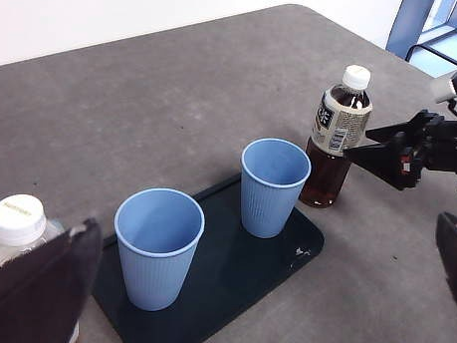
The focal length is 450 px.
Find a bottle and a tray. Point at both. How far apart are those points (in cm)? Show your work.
Bottle: pixel (345, 107), depth ≈ 54.2 cm
Tray: pixel (237, 266), depth ≈ 53.7 cm
Difference across the image ≈ 22.9 cm
Depth difference = 54.2 - 53.7 = 0.5 cm
Total distance = √(difference across the image² + depth difference²) = √(22.9² + 0.5²) = 22.9 cm
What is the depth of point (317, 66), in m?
0.980
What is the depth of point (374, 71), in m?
1.013
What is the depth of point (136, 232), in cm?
46.2
